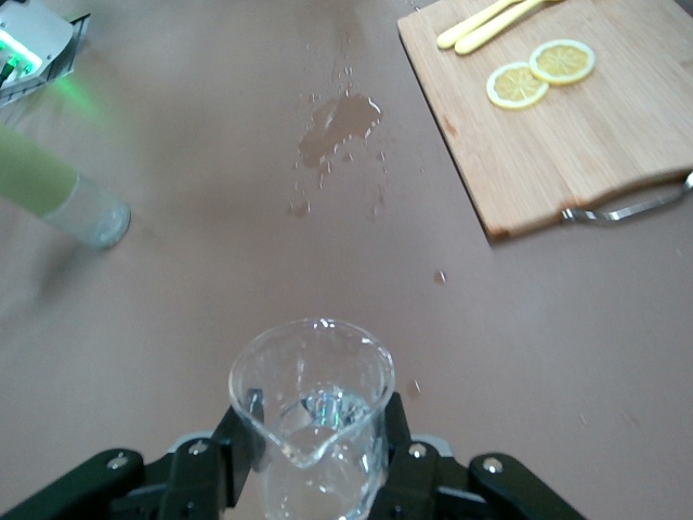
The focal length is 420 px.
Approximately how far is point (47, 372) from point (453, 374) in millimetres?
466

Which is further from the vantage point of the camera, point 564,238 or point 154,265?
point 154,265

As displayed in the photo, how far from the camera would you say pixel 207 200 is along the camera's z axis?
0.520 meters

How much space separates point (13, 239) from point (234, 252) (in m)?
0.415

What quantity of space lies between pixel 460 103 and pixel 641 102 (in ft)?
0.514

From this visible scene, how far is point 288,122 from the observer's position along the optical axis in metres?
0.531

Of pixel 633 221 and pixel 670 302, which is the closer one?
pixel 670 302

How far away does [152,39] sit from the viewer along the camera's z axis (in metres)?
0.757

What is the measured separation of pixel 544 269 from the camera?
34.5 cm

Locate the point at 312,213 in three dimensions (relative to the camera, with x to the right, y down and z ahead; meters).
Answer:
(-0.040, -0.052, 0.454)

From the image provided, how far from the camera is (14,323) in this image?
54.5cm

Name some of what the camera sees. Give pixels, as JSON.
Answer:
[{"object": "clear glass beaker", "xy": [312, 416]}]

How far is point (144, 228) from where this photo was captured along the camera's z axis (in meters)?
0.539

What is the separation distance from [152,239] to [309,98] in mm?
269

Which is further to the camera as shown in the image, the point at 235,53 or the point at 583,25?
the point at 235,53

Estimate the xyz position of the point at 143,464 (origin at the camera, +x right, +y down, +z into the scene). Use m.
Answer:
(-0.054, 0.054, 0.110)

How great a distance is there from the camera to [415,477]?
103 millimetres

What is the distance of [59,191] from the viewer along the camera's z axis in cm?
47.4
